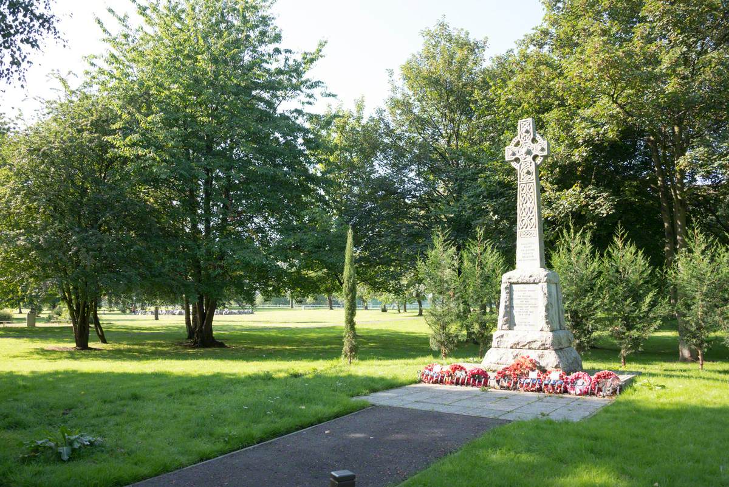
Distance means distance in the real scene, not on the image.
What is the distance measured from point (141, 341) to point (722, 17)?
25.9 meters

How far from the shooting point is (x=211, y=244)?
18.1 meters

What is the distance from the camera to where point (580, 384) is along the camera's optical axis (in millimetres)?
8930

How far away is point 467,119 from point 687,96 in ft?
41.7

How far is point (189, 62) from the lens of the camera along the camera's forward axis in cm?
1866

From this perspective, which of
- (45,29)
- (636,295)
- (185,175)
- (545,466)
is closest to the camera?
(545,466)

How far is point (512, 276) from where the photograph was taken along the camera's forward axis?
11164mm

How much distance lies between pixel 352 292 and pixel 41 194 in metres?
11.7

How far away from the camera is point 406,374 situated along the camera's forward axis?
1120cm

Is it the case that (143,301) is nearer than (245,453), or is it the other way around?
(245,453)

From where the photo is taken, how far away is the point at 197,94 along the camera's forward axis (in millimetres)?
19531

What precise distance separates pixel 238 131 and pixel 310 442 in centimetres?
1503

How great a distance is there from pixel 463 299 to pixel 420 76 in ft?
49.2

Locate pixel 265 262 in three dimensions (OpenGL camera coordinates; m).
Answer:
(-3.57, -0.68, -17.62)

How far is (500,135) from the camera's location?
890 inches

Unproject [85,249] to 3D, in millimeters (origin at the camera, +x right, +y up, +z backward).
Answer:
(-9135, -199, -15969)

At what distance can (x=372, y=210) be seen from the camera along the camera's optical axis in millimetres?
23609

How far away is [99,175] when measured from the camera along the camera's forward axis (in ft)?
61.5

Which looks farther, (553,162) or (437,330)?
(553,162)

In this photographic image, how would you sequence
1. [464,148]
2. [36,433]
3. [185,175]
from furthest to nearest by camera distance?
[464,148] > [185,175] > [36,433]

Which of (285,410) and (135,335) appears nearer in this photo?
(285,410)

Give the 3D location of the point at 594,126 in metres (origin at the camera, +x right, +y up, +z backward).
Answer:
(7.60, 3.85, -16.12)

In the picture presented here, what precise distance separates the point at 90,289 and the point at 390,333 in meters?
17.9
